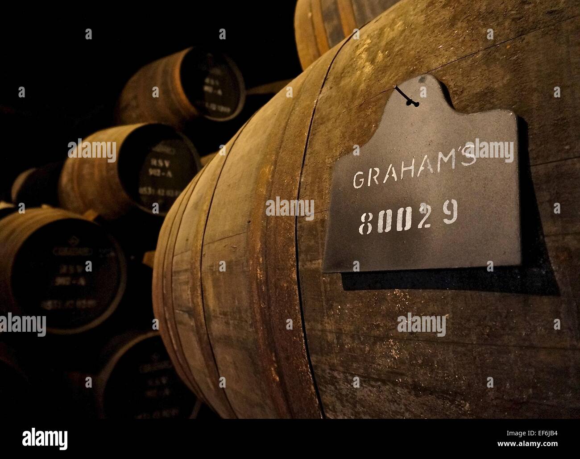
What's the depth of the wooden barrel at (129, 172) in this frame? I need it in m. Round it.
3.7

